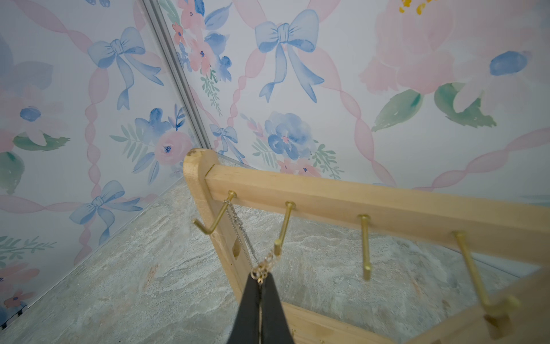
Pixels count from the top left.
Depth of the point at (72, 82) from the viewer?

About 45.6 centimeters.

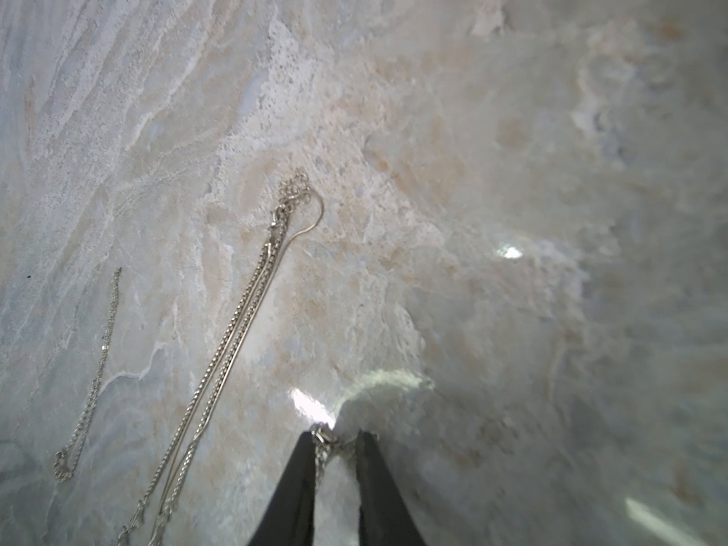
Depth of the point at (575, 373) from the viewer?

About 8.0 centimeters.

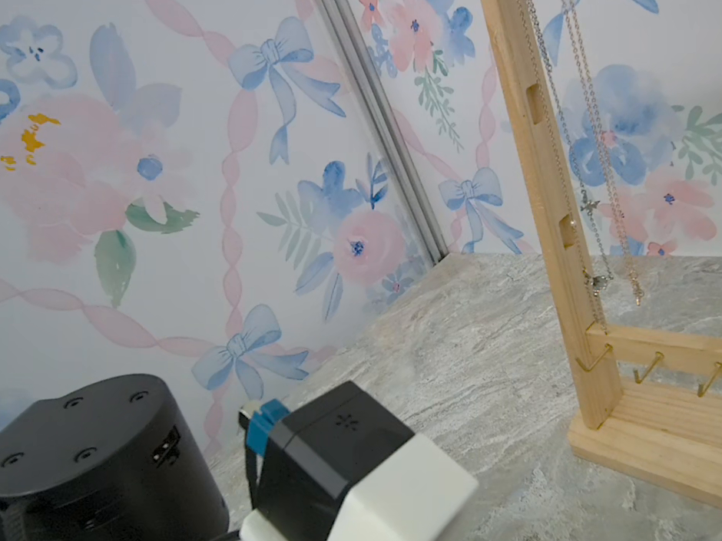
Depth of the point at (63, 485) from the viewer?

About 15.7 centimeters.

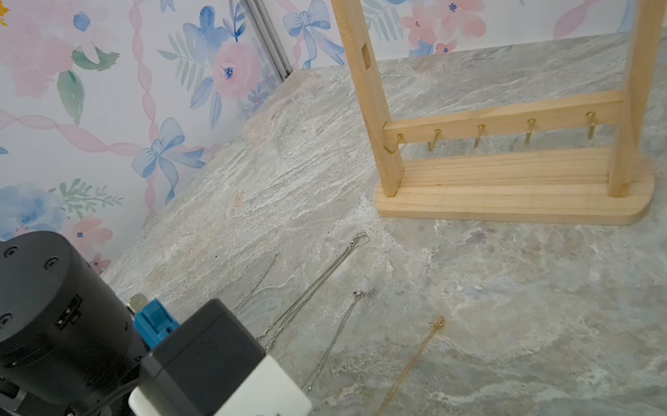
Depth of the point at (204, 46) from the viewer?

About 81.2 centimeters.

